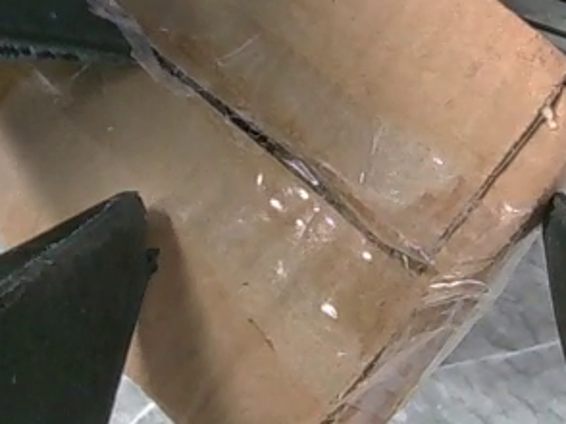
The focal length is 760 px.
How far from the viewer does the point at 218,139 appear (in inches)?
6.03

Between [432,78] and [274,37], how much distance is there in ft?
0.110

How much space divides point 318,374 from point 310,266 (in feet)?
0.064

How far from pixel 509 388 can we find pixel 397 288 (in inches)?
8.88

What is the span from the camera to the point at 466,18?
0.139 metres

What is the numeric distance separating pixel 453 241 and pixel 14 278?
7.3 centimetres

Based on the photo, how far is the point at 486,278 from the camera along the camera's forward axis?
13.9 centimetres

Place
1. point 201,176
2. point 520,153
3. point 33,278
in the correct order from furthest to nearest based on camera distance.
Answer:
1. point 201,176
2. point 520,153
3. point 33,278

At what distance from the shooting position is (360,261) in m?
0.141

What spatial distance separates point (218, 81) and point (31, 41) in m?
0.036

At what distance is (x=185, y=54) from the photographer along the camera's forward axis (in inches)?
6.19

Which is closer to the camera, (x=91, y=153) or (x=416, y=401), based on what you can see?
(x=91, y=153)

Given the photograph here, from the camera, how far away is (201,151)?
154 mm

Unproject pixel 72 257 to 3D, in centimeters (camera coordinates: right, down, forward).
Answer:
(-3.1, 0.6, 11.7)

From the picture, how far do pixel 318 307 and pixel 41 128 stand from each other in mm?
72

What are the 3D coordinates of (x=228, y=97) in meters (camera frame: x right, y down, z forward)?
(-0.011, -0.023, 0.153)

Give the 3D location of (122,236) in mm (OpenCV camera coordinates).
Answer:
(-28, 4, 137)

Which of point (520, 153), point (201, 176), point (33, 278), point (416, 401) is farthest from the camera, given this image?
point (416, 401)

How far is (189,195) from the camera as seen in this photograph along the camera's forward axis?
0.506 feet

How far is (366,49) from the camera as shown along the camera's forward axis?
5.67 inches

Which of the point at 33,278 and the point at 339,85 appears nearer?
the point at 33,278

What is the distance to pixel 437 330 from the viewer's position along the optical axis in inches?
5.60

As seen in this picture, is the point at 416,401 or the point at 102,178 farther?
the point at 416,401
